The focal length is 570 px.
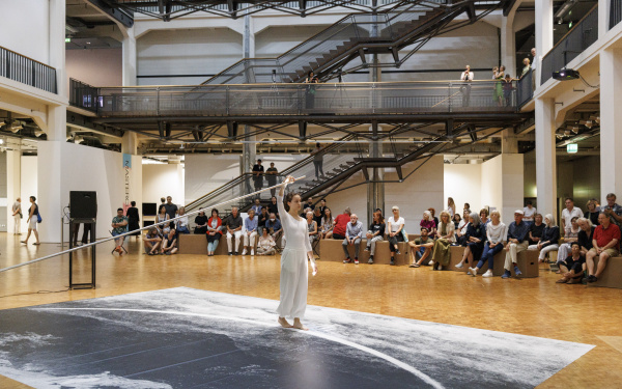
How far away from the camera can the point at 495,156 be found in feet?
85.1

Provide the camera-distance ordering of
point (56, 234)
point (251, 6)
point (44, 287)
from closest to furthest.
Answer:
point (44, 287) < point (56, 234) < point (251, 6)

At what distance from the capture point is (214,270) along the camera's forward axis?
13.1 m

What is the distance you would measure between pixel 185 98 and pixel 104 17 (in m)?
7.76

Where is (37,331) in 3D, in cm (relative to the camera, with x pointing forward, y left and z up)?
(658, 315, -158)

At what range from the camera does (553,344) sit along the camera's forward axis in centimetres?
609

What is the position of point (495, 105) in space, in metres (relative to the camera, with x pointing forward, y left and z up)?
(19.88, -6.41, 3.10)

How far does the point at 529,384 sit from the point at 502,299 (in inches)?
187

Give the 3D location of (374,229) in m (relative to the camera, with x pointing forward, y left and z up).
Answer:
(15.22, -1.70, -0.94)

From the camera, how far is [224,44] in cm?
2755

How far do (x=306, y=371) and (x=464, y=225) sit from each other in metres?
10.2

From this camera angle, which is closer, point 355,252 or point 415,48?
point 355,252

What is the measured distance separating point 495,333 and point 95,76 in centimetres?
2516

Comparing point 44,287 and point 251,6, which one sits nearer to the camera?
point 44,287

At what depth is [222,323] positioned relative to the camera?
7.12 meters

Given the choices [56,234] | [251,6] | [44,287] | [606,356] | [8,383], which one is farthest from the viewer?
[251,6]

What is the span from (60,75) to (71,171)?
3.46 metres

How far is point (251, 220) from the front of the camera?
1714 centimetres

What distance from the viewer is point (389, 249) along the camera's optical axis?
49.2 feet

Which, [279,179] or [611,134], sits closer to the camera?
[611,134]

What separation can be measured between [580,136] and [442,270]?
12.1 m

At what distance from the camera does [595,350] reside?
5.91m

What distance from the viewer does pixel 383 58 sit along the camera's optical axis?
25.7 metres
